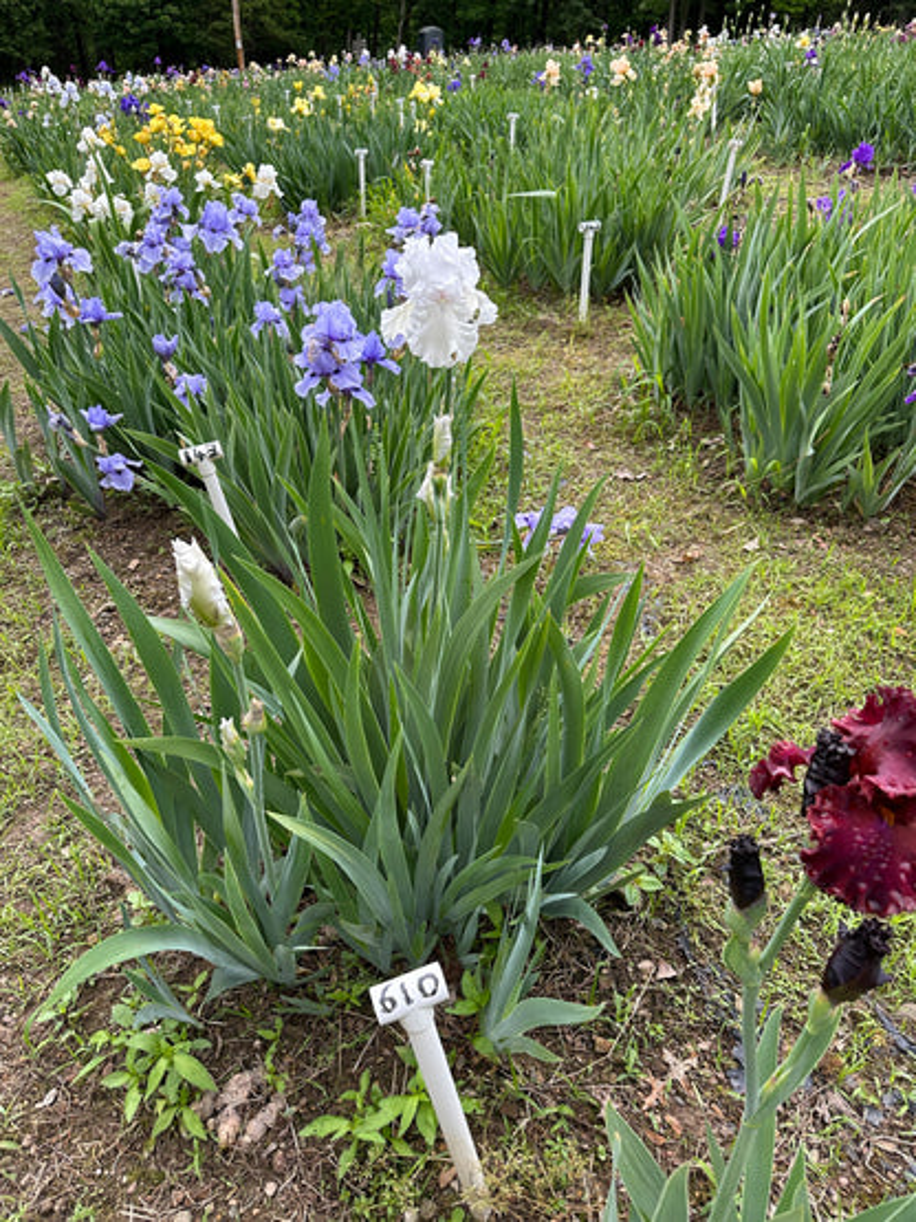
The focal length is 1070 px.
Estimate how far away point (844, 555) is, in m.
2.346
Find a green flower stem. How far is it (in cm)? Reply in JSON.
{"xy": [258, 787], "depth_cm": 121.9}
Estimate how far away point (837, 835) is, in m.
0.768
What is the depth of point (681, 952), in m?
1.504
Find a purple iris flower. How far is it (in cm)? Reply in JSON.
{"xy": [331, 355], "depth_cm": 175.9}
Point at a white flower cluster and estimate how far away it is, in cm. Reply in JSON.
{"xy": [439, 302], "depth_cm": 131.3}
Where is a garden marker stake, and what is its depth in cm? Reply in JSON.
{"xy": [434, 1068], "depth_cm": 104.7}
